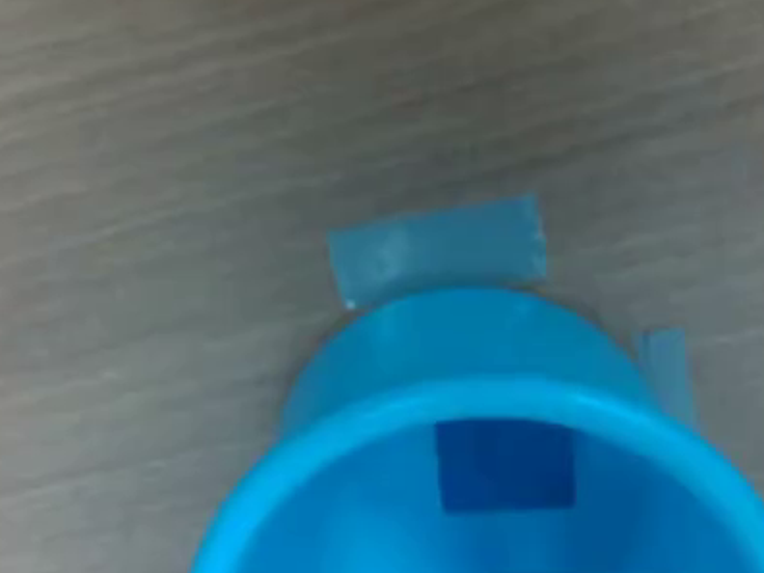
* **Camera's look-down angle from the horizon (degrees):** 72°
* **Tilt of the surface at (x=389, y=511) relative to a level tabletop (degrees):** 2°
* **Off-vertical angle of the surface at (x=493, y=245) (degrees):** 90°
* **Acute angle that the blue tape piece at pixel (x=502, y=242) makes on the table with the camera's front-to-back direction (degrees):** 77°
